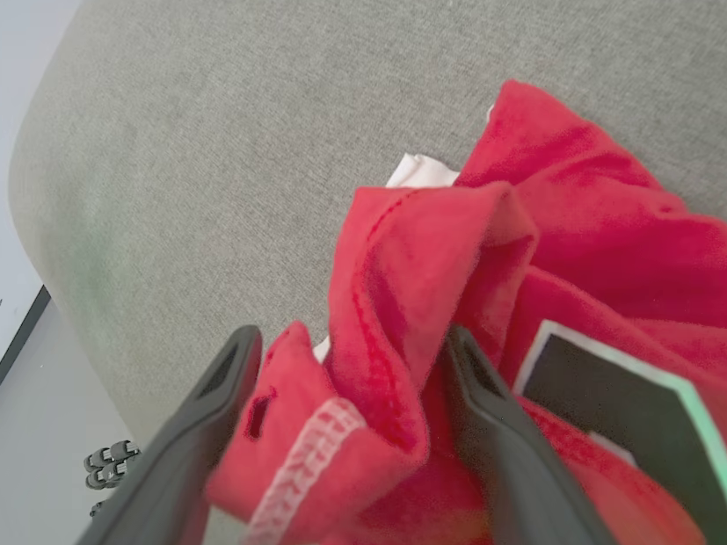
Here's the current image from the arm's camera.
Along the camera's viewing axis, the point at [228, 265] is 21.9 cm out.
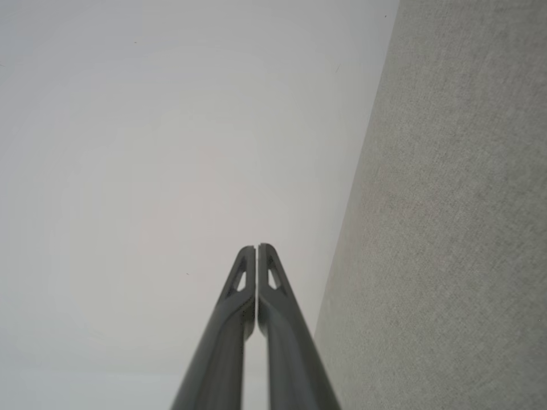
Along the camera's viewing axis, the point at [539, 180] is 14.3 cm out.
